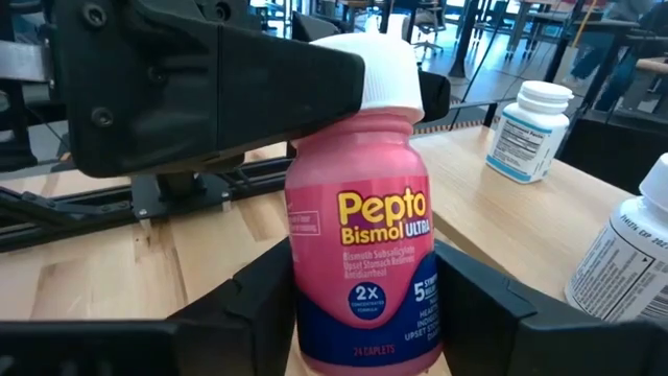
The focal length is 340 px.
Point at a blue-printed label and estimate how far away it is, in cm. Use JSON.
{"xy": [337, 344], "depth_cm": 7.6}
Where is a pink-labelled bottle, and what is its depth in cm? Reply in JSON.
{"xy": [358, 181], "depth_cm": 7.5}
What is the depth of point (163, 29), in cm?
8.5
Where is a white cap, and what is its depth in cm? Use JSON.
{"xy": [386, 52], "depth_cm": 7.9}
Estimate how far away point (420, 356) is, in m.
0.076
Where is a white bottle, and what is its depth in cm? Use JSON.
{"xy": [532, 126], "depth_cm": 29.1}
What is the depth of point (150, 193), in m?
0.468
